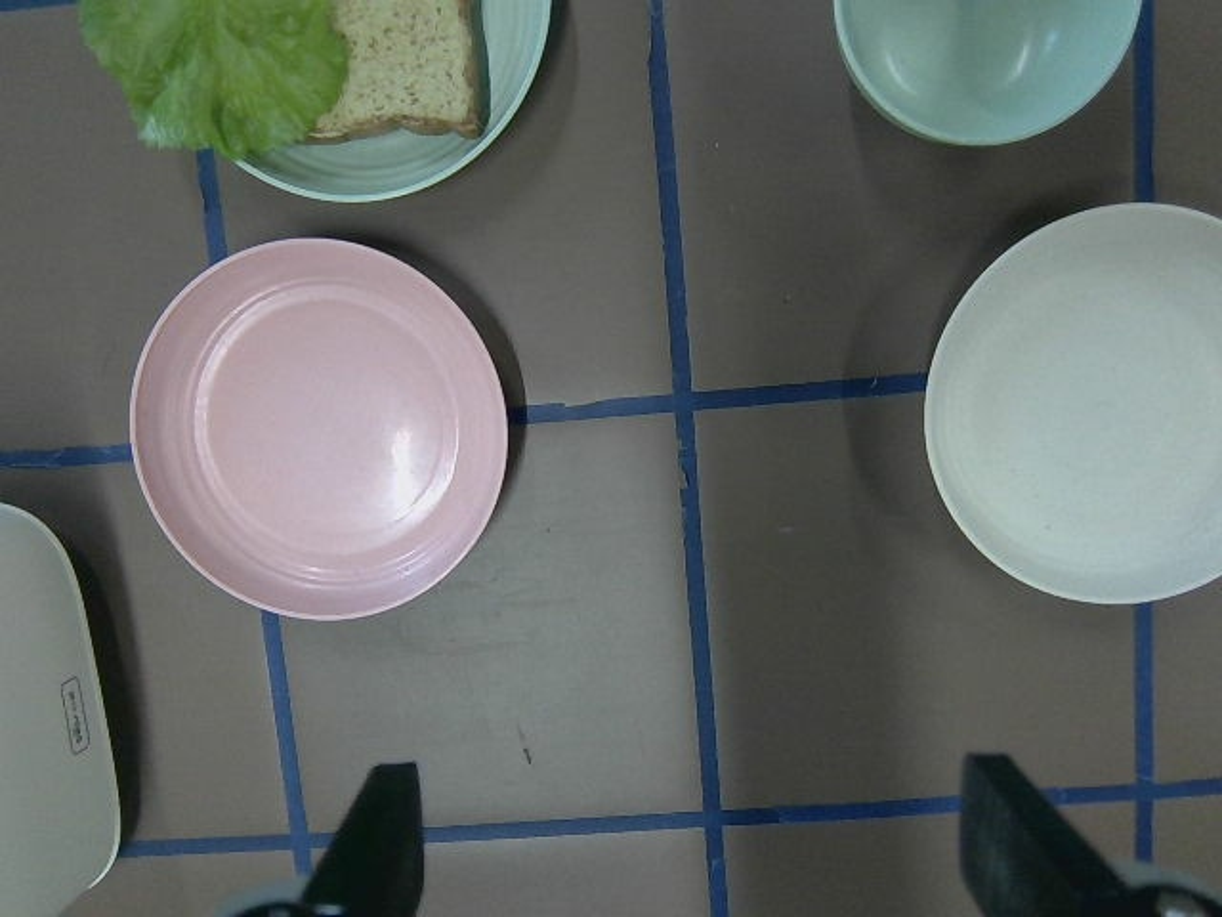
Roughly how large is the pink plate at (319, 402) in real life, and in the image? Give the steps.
Physical size ≈ 20.1 cm
Opposite edges: (317, 239), (317, 618)
Size in pixels = 618 - 239 = 379 px
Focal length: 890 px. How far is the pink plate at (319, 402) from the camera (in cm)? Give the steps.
Distance = focal length * physical size / size in pixels = 890 * 20.1 / 379 = 47.2 cm
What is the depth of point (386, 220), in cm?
47.2
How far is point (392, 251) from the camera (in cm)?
47.4
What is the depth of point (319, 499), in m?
0.488
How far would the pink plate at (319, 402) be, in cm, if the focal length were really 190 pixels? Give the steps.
Distance = focal length * physical size / size in pixels = 190 * 20.1 / 379 = 10.1 cm
